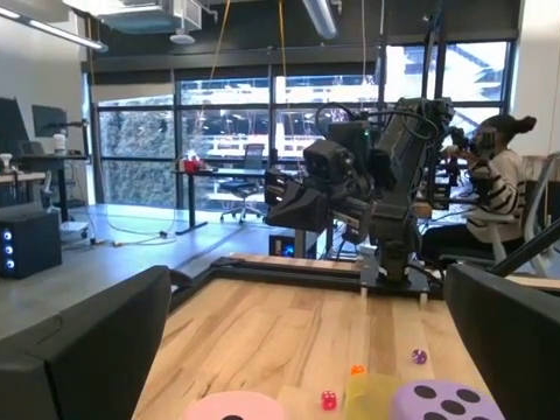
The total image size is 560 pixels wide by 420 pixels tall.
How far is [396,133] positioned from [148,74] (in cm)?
499.7

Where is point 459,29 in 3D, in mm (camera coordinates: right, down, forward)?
(1919, -1930, 4034)

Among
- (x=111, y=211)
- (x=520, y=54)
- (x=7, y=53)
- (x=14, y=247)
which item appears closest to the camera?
(x=14, y=247)

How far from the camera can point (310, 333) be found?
1.864 ft

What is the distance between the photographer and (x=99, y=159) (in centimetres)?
530.3

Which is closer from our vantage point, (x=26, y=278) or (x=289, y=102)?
(x=26, y=278)

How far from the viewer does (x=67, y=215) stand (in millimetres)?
4704

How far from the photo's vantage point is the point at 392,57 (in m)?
4.063

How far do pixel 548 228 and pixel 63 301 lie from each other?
304.1 cm

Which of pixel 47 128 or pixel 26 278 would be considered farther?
pixel 47 128

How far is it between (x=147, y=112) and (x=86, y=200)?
152.5 cm

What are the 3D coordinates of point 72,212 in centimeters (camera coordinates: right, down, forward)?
(-287.6, 4.1, 520.9)

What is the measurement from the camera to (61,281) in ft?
10.418

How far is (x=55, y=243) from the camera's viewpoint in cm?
354.0

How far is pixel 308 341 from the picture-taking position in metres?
0.544

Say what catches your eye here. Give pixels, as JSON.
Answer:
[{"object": "person", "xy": [501, 175]}]

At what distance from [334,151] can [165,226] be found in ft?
15.547

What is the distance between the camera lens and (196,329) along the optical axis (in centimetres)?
57.5
